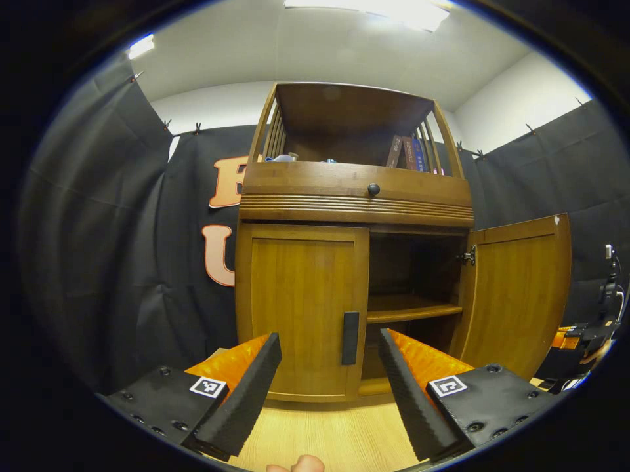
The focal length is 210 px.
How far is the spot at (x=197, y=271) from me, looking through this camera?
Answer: 36.3 inches
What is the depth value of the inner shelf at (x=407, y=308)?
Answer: 18.6 inches
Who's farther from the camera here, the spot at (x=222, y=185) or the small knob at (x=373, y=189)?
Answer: the spot at (x=222, y=185)
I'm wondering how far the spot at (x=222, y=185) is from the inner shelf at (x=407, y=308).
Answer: 39.3 inches
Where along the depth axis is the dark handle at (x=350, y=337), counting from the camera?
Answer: 14.6 inches
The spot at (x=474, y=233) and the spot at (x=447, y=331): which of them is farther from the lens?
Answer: the spot at (x=447, y=331)
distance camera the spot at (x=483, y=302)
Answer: 12.9 inches
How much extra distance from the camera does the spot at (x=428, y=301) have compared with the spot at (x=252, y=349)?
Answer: 16.4 inches
